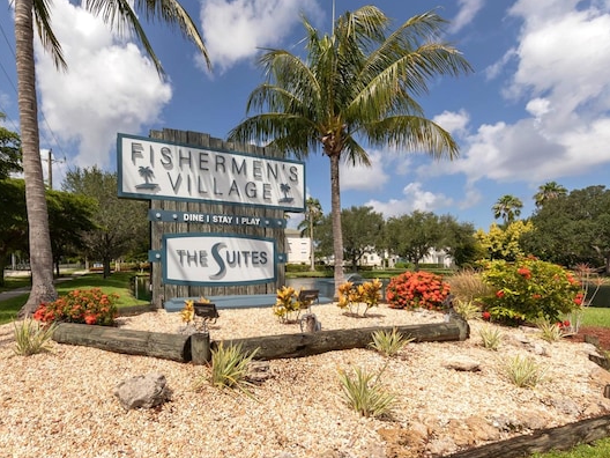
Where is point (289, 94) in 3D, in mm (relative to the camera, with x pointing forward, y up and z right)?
(11313, 4637, -579)

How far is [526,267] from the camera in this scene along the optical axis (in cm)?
763

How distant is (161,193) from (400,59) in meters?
7.78

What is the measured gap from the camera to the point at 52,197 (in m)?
15.9

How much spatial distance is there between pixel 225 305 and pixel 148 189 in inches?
146

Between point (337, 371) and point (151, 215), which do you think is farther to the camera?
point (151, 215)

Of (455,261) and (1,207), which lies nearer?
(1,207)

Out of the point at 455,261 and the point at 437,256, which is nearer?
the point at 455,261

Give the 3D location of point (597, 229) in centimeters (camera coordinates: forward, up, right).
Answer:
(3389, -14, 2874)

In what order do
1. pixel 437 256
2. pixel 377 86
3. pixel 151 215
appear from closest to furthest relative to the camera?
pixel 151 215 < pixel 377 86 < pixel 437 256

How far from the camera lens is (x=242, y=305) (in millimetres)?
8695

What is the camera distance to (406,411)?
12.0ft

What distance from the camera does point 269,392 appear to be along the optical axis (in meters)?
3.69

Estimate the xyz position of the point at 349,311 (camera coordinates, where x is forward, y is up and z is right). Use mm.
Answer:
(8324, -2136, 1117)

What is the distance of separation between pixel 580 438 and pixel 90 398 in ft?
16.9

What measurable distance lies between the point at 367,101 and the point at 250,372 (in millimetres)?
8445

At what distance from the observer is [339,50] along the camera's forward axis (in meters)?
10.7

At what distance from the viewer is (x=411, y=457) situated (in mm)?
2980

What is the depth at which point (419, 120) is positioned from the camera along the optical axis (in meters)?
10.6

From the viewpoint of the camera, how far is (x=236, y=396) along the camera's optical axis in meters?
3.52

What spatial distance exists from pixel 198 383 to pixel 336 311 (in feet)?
17.8

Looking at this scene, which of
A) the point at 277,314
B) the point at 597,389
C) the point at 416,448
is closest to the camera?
the point at 416,448

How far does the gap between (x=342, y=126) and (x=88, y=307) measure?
8.90 m
